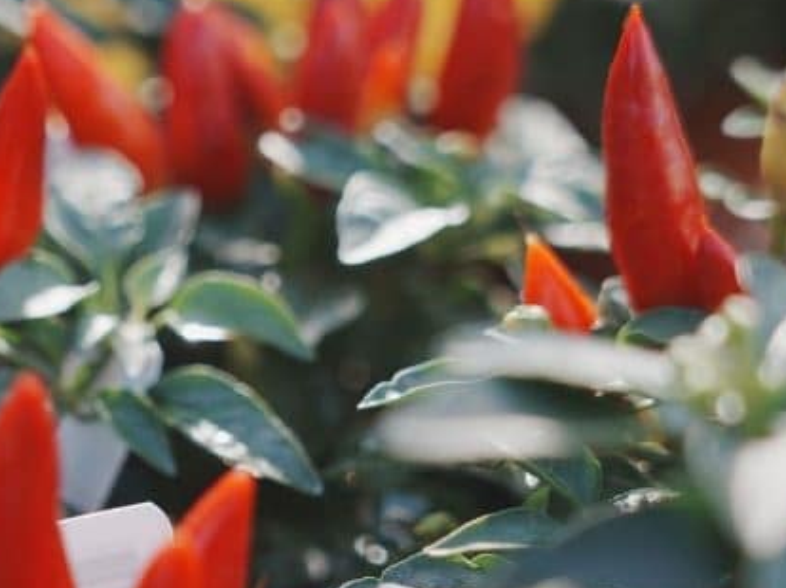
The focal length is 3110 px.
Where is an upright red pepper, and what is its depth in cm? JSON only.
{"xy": [16, 560], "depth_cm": 38.1}
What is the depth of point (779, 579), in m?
0.336
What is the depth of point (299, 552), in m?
0.504
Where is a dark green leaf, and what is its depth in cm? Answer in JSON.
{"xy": [234, 425], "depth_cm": 45.9}
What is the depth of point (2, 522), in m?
0.380
